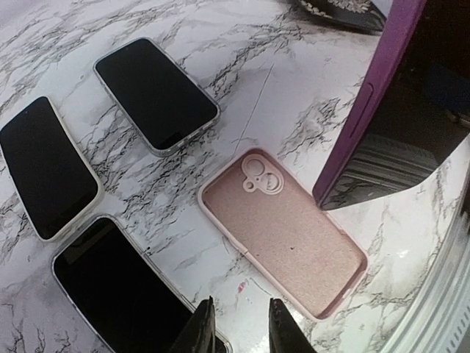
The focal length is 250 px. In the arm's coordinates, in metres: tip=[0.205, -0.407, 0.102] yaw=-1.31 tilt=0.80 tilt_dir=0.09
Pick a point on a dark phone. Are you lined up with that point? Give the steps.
Dark phone: pixel (125, 295)
Where the gripper would land if lowered vertically: (222, 292)
Error right in the image: about -0.074 m
Error up in the image: about -0.005 m
Image right, in the arm's axes = (cos(yaw), sin(yaw)) = (cos(-1.31), sin(-1.31)) = (0.258, -0.966)
Image up, in the arm's axes = (-sin(yaw), cos(yaw)) = (0.966, 0.258)
Move = error right * image right + error up * image up = -0.074 * (0.258, -0.966) + (-0.005) * (0.966, 0.258) = (-0.024, 0.070) m
Target = tip + move = (0.205, -0.407) + (-0.024, 0.070) = (0.181, -0.337) m
Length of the move = sqrt((-0.024)^2 + 0.070^2) = 0.074 m
Lined up (within 0.02 m)? 0.074 >= 0.02, so no
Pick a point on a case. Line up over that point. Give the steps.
Case: pixel (283, 235)
Where the gripper would land if lowered vertically: (222, 292)
Error right in the image: about 0.050 m
Error up in the image: about 0.045 m
Image right, in the arm's axes = (cos(yaw), sin(yaw)) = (cos(-1.31), sin(-1.31)) = (0.258, -0.966)
Image up, in the arm's axes = (-sin(yaw), cos(yaw)) = (0.966, 0.258)
Move = error right * image right + error up * image up = 0.050 * (0.258, -0.966) + 0.045 * (0.966, 0.258) = (0.056, -0.037) m
Target = tip + move = (0.205, -0.407) + (0.056, -0.037) = (0.261, -0.444) m
Length of the move = sqrt(0.056^2 + (-0.037)^2) = 0.067 m
Lined up to begin with (within 0.02 m)? 0.067 >= 0.02, so no
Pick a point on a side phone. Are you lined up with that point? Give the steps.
Side phone: pixel (46, 168)
Where the gripper would land if lowered vertically: (222, 292)
Error right in the image: about -0.163 m
Error up in the image: about 0.093 m
Image right, in the arm's axes = (cos(yaw), sin(yaw)) = (cos(-1.31), sin(-1.31)) = (0.258, -0.966)
Image up, in the arm's axes = (-sin(yaw), cos(yaw)) = (0.966, 0.258)
Move = error right * image right + error up * image up = -0.163 * (0.258, -0.966) + 0.093 * (0.966, 0.258) = (0.048, 0.181) m
Target = tip + move = (0.205, -0.407) + (0.048, 0.181) = (0.253, -0.226) m
Length of the move = sqrt(0.048^2 + 0.181^2) = 0.187 m
Lined up (within 0.02 m)? 0.187 >= 0.02, so no
